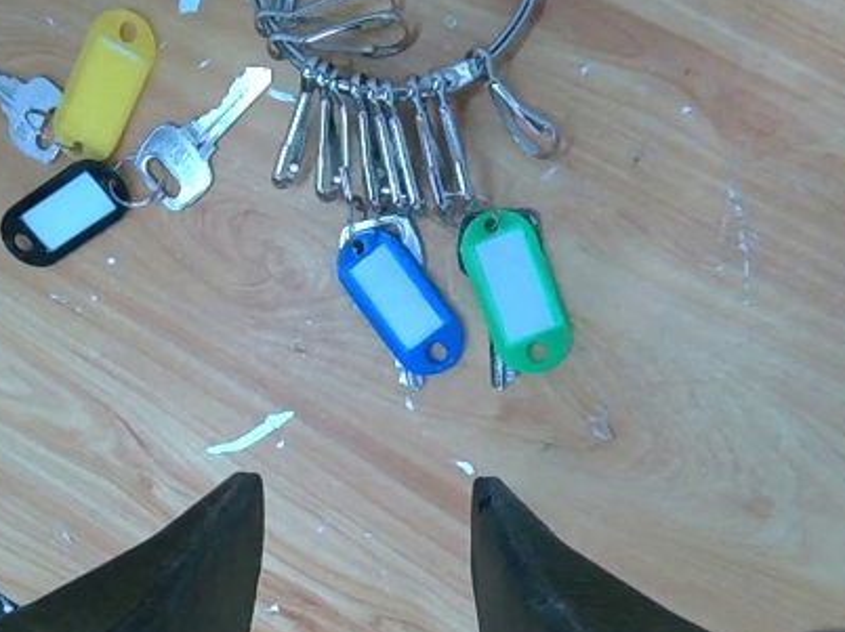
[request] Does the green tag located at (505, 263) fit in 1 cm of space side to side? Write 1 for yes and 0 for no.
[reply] 0
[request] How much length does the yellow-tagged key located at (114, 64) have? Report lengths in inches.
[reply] Somewhere around 1.8 in.
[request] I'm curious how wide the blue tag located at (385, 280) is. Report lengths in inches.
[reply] It measures about 0.8 in.
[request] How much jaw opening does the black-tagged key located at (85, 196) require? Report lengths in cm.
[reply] It measures about 2.1 cm.
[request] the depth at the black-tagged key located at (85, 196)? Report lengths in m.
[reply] Maybe 0.260 m.
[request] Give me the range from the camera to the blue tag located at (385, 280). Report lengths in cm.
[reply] 24.4 cm.
